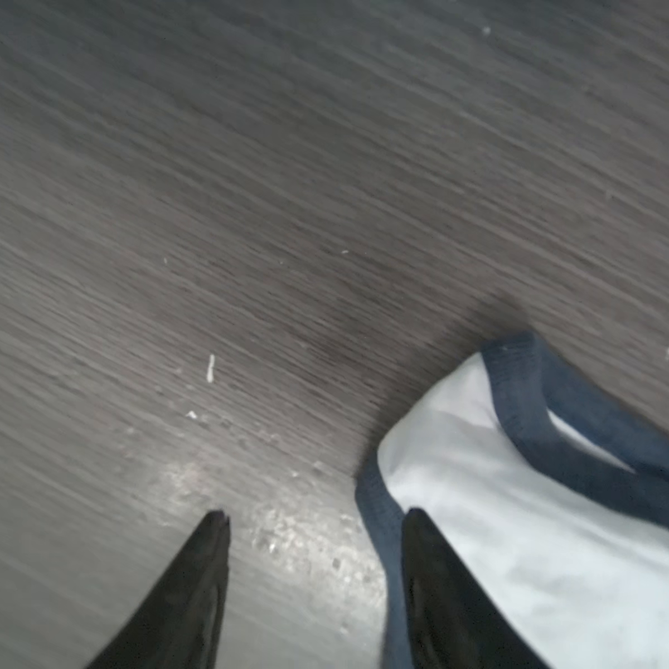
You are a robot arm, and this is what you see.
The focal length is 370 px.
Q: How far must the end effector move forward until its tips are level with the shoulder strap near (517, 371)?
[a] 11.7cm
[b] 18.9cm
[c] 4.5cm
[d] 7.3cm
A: [c] 4.5cm
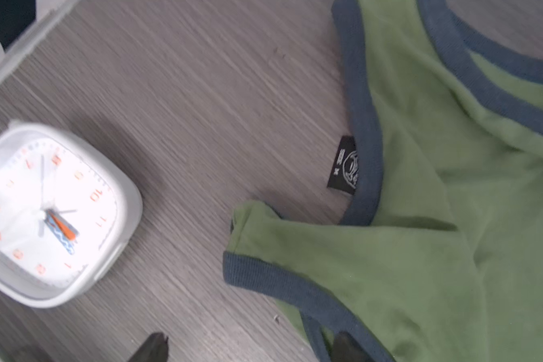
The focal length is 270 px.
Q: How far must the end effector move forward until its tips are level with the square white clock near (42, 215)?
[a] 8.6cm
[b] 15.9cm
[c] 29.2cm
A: [a] 8.6cm
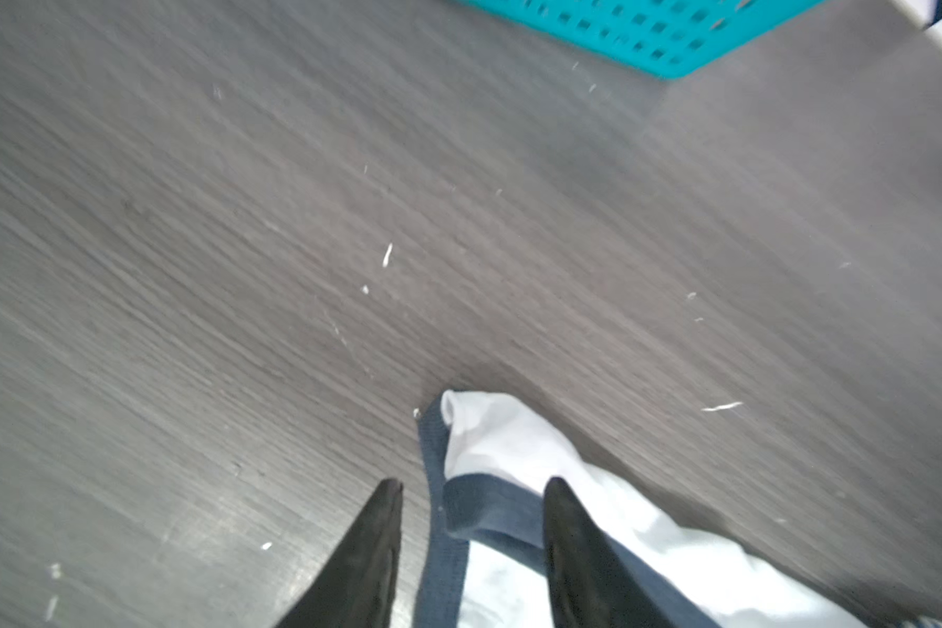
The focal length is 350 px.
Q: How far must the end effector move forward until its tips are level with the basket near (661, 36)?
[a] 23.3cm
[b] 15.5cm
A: [b] 15.5cm
